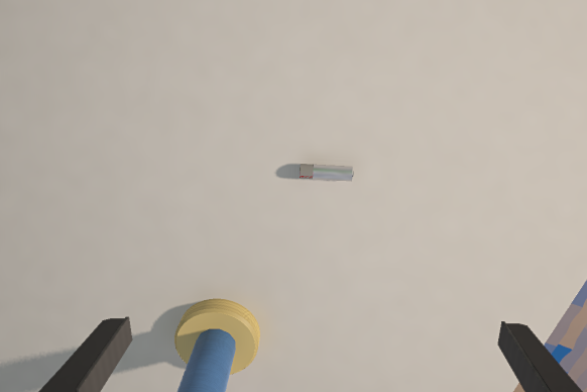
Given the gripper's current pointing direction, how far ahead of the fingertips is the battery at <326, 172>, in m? Around 0.291 metres forward.
